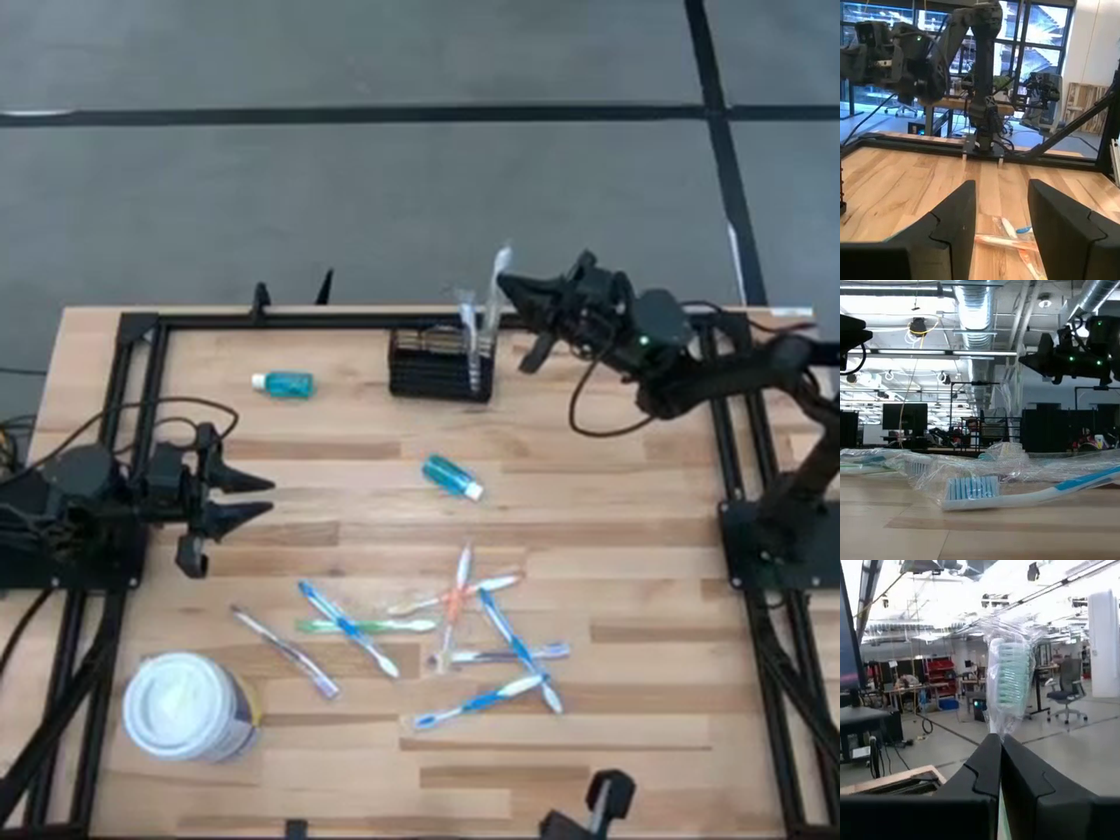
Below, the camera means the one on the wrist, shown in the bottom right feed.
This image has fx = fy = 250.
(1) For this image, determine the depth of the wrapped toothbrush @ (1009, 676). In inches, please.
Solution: Somewhere near 3.9 in.
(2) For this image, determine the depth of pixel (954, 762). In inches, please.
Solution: Somewhere near 122.4 in.
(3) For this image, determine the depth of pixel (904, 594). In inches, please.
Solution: Somewhere near 199.0 in.
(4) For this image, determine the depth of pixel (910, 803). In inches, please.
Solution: Somewhere near 1.4 in.
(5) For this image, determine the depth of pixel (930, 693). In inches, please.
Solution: Somewhere near 230.9 in.
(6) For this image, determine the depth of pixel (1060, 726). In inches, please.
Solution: Somewhere near 163.5 in.
